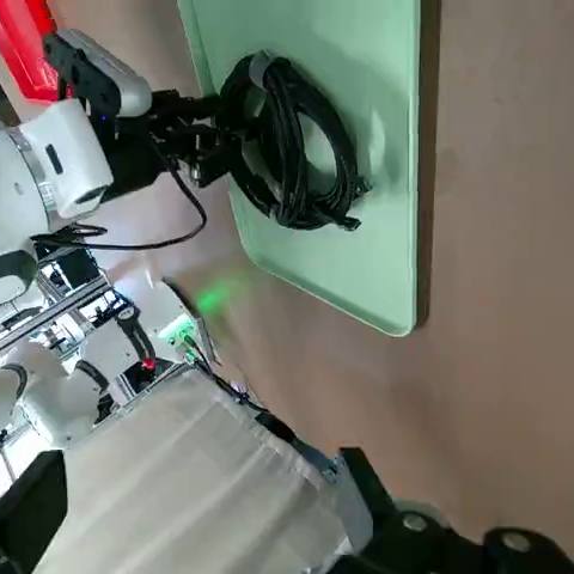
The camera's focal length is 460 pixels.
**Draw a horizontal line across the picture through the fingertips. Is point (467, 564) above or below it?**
below

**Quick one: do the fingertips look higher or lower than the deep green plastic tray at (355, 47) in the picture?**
lower

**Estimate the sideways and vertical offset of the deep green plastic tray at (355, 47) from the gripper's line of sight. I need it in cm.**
right: 9.9 centimeters, up: 20.9 centimeters

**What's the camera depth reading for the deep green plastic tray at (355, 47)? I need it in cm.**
roughly 33.7 centimeters

